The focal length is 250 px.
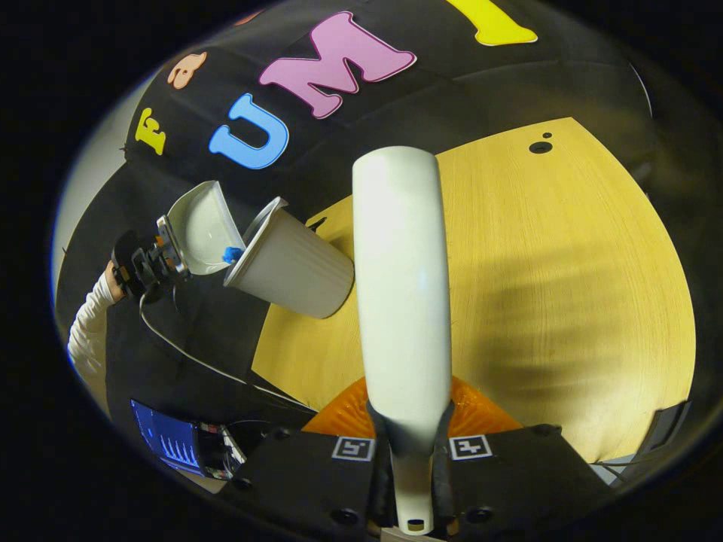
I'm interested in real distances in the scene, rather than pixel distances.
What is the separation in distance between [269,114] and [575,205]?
0.88 m

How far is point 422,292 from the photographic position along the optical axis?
9.5cm

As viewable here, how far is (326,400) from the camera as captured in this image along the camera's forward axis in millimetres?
431

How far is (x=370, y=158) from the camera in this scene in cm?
10.5

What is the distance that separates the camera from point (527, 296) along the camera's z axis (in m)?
0.27

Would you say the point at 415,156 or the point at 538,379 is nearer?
the point at 415,156

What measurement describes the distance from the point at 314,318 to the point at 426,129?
710 millimetres

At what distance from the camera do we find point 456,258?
1.298ft

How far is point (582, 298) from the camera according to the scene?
208 millimetres

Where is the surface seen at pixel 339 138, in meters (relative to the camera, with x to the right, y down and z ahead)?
(-0.096, -0.503, 0.703)

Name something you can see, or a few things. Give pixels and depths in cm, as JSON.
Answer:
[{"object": "white-backed small broom", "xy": [401, 286], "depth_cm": 9.6}]

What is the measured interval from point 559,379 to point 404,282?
0.27 m

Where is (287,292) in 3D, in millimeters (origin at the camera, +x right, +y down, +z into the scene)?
(-160, 50, 497)

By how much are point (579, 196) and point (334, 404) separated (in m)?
0.47

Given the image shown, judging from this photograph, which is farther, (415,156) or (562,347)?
(562,347)

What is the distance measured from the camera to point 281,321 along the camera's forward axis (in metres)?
0.78

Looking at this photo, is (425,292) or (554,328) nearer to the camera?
(425,292)

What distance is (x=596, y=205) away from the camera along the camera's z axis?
0.23 metres
